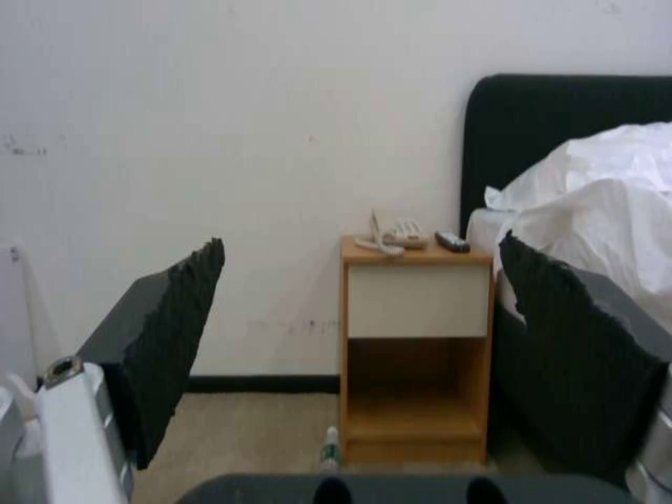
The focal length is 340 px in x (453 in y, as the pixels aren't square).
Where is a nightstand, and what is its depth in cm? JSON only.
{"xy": [414, 364], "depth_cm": 120.5}
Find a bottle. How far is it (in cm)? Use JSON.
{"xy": [329, 447], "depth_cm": 93.0}
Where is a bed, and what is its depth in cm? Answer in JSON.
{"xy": [596, 203], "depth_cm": 61.3}
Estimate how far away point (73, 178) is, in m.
1.15
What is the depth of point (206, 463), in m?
0.96
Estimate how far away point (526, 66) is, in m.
1.16
